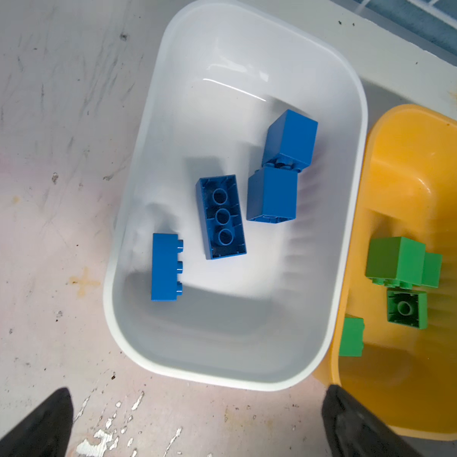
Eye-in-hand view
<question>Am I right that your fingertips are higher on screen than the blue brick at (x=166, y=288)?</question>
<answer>No.</answer>
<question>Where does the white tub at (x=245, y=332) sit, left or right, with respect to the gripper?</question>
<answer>Should be right.</answer>
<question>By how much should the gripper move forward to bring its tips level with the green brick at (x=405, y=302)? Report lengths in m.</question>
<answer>0.139 m or so.</answer>
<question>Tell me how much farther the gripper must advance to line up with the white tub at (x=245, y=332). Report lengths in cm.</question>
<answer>Looks like 11.4 cm.</answer>
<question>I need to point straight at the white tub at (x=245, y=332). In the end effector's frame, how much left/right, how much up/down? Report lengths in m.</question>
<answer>It's 0.045 m to the right and 0.083 m down in the gripper's frame.</answer>
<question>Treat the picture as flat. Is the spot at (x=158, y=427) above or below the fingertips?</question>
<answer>The spot at (x=158, y=427) appears below the fingertips in the picture.</answer>
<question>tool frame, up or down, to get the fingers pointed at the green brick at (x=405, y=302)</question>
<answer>Shift down.</answer>
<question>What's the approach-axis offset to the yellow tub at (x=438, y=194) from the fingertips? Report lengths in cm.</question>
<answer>Roughly 20.5 cm.</answer>
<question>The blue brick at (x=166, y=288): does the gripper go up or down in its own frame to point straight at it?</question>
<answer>It's down in the gripper's frame.</answer>
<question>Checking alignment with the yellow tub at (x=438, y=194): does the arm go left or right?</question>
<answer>Going by the photo, right.</answer>
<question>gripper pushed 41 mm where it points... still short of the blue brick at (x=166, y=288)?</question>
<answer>yes</answer>
